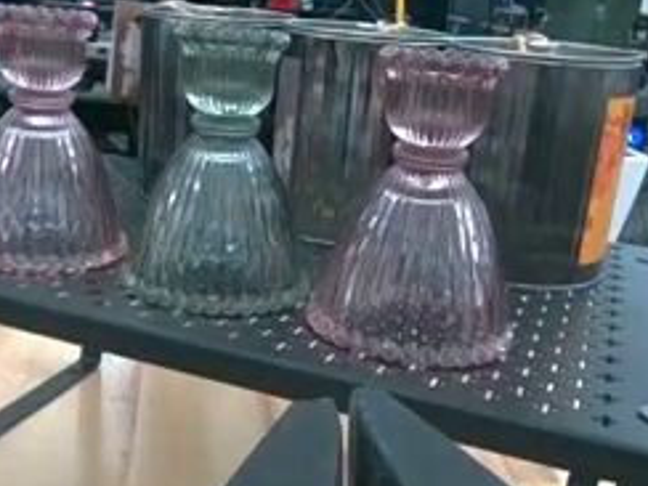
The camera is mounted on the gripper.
Prompt: In this picture, how far from the camera is the surface at (306,88) (centimetres)?
Response: around 36.8 cm

Prompt: How much distance lies between the surface at (574,110) and the surface at (261,378), point to point (centimetres)?
Response: around 15.8 cm

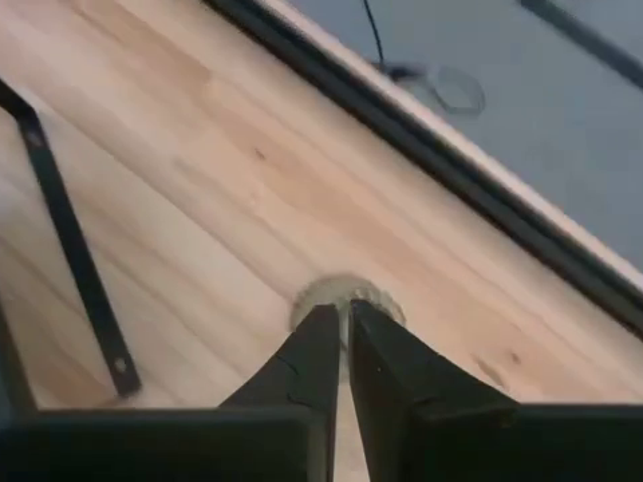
Prompt: In this picture, how far from the camera is the surface at (223,348) (centimetres)?
Response: around 28.3 cm

Prompt: How much distance lies between the surface at (446,229) and the surface at (473,78), point to point (centimetres)?
Response: around 110.0 cm

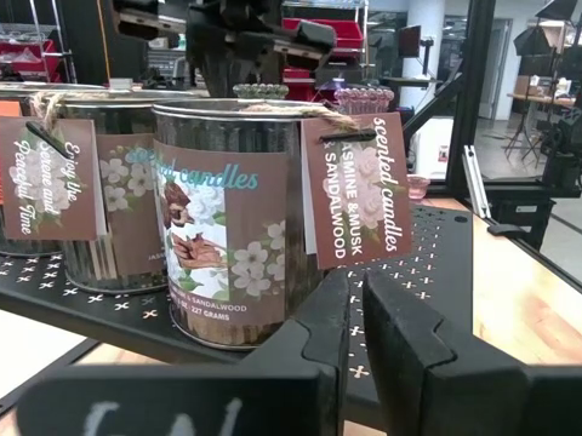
Prompt: In this picture, how far from the camera is the surface at (43,353) (centimetres)?
Response: around 37.6 cm

Prompt: How much distance lies between the surface at (446,21) and the surface at (525,181), point to point (centimetres)?
Response: around 407.8 cm

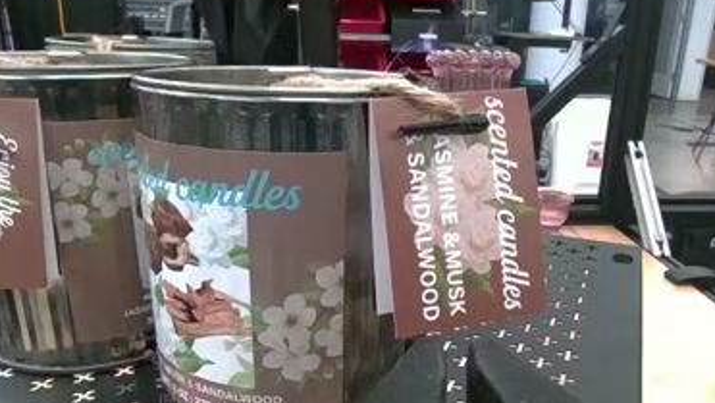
Prompt: In this picture, how far from the camera is the surface at (85,359) (centimetres)?
Response: around 19.4 cm

Prompt: How much distance lies between the surface at (212,178) and the surface at (4,95), point to point (centimetres)?
Response: around 7.4 cm

